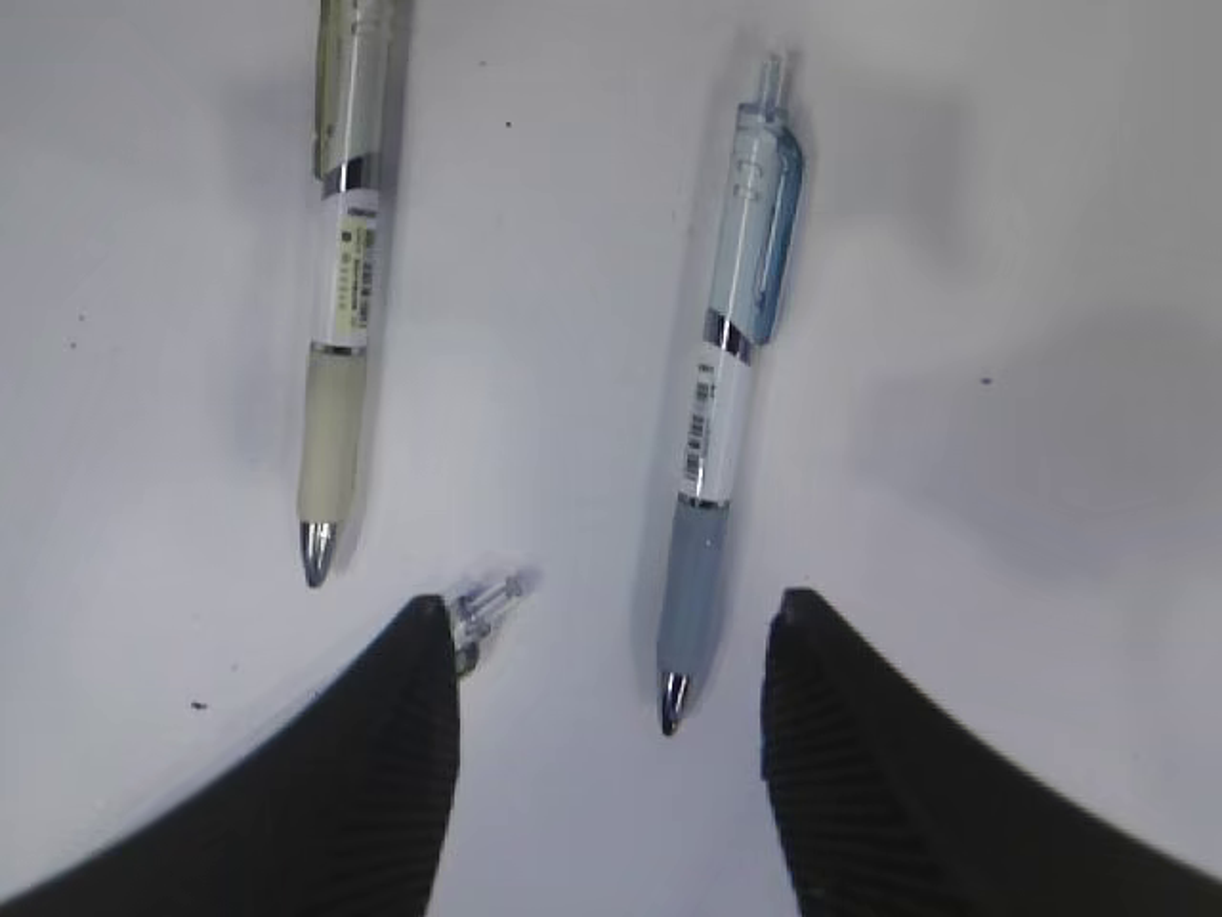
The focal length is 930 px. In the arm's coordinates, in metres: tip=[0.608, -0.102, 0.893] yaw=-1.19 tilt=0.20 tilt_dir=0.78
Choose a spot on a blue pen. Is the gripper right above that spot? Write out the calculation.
Blue pen: pixel (722, 392)
Spot straight below the gripper: (630, 436)
Offset right in the image ≈ 0.020 m
Offset up in the image ≈ 0.012 m
Image right, in the arm's axes = (cos(yaw), sin(yaw)) = (cos(-1.19), sin(-1.19)) = (0.372, -0.928)
Image up, in the arm's axes = (-sin(yaw), cos(yaw)) = (0.928, 0.372)
Move = offset right × image right + offset up × image up = 0.020 × (0.372, -0.928) + 0.012 × (0.928, 0.372) = (0.019, -0.014) m
Goal = tip + move = (0.608, -0.102) + (0.019, -0.014) = (0.627, -0.116) m
Distance to move = √(0.019² + (-0.014)²) = 0.024 m
Lined up (within 0.02 m)? 0.024 ≥ 0.02, so no
